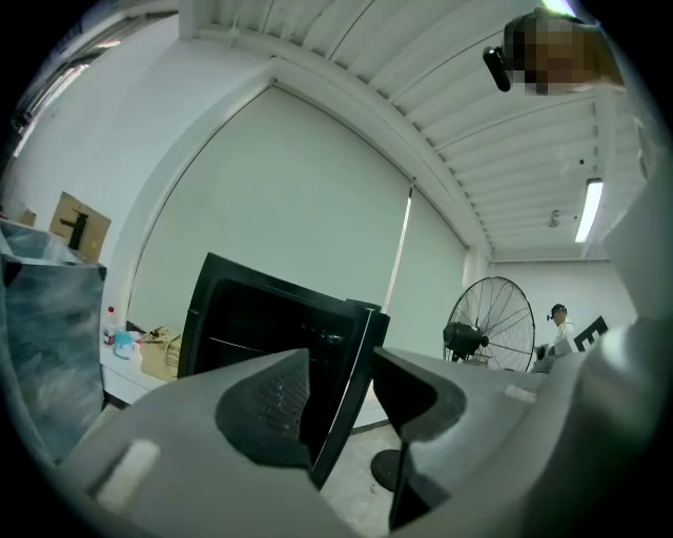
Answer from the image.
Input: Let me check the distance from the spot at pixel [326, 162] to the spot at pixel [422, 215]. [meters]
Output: 1.186 m.
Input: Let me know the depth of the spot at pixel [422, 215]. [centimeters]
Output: 159.8 cm.
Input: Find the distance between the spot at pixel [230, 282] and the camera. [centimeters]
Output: 24.9 cm.
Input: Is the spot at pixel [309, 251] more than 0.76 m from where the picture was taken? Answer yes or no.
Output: Yes.
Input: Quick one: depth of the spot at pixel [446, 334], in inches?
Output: 29.6 in.
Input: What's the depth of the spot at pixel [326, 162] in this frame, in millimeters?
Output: 1034 mm.
